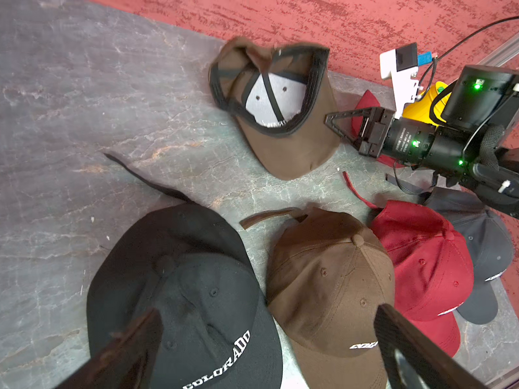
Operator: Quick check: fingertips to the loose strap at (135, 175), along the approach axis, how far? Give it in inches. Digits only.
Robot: 8.8
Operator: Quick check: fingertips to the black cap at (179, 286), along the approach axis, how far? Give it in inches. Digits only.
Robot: 2.8
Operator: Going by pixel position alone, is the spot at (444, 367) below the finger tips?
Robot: yes
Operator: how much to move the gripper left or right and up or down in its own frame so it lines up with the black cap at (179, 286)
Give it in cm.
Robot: 7.7 to the left and 6.4 down
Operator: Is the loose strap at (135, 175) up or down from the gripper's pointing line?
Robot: down
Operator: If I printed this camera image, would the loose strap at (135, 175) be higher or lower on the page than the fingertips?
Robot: higher
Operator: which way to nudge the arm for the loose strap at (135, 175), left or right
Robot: left
